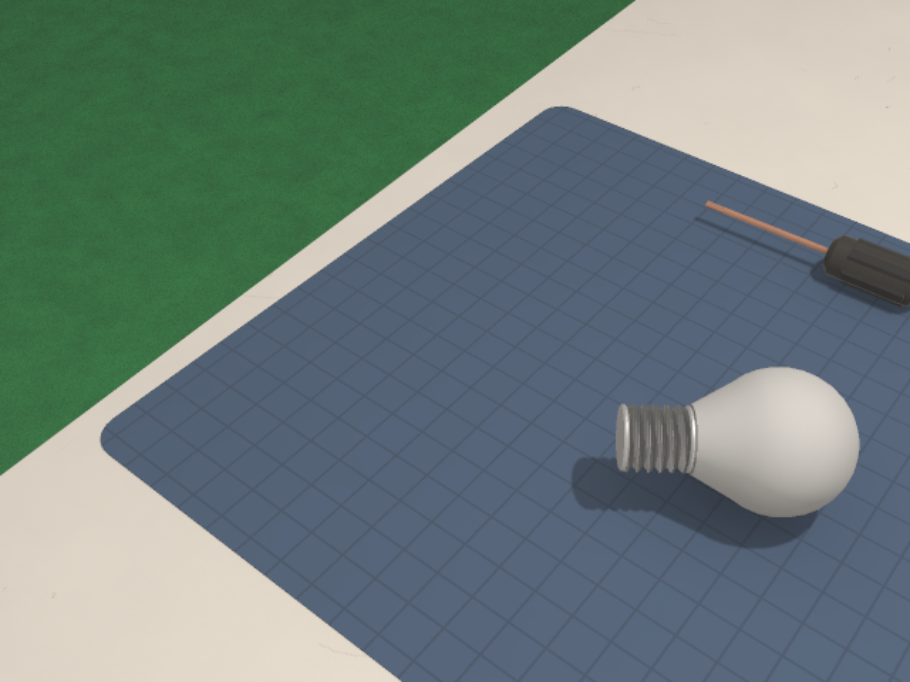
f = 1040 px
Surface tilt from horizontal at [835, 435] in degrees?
43
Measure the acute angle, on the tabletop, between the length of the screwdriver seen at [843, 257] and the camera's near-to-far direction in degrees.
53
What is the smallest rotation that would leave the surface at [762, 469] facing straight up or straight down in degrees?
67
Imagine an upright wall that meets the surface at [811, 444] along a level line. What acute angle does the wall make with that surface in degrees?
47
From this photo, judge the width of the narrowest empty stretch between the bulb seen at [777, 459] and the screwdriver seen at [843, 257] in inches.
4.0
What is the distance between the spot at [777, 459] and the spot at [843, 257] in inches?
6.3
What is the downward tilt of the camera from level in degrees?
44
